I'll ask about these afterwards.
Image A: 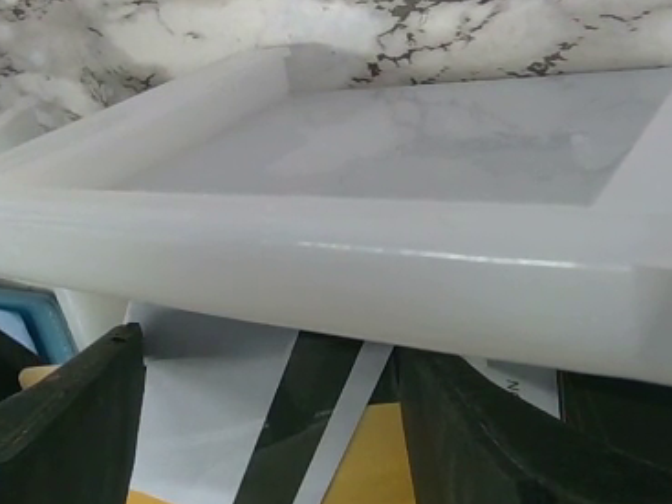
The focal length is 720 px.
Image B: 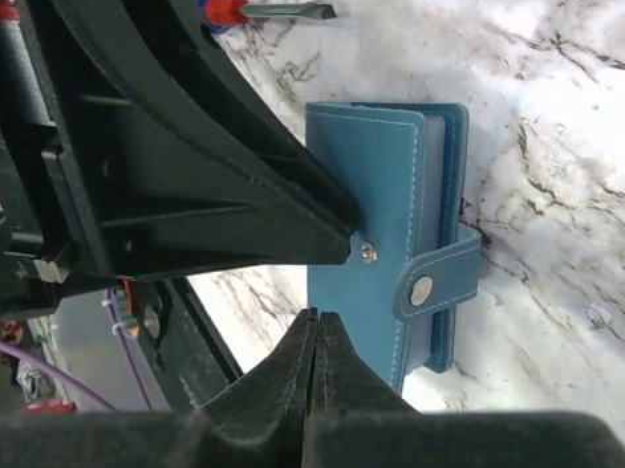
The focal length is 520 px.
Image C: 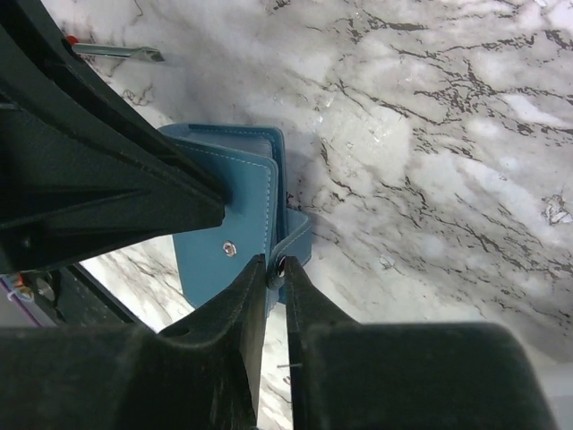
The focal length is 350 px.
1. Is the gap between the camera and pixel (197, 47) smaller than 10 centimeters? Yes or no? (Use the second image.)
no
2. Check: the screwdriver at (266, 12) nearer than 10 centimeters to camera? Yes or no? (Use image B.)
no
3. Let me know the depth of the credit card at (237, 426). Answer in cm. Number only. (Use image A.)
15.5
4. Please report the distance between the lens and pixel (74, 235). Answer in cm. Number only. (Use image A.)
10.4
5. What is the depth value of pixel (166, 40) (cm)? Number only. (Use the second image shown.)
16.8
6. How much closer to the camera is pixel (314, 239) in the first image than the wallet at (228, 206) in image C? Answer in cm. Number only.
8.1
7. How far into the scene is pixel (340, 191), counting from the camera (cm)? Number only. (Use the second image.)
18.8
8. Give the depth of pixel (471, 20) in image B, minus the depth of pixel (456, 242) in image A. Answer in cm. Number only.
9.4
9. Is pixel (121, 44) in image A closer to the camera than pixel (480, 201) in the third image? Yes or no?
no
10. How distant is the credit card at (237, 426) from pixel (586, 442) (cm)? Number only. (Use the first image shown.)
8.6
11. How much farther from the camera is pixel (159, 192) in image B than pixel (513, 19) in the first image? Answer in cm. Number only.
4.5
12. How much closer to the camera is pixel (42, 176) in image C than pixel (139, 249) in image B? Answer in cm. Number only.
6.1
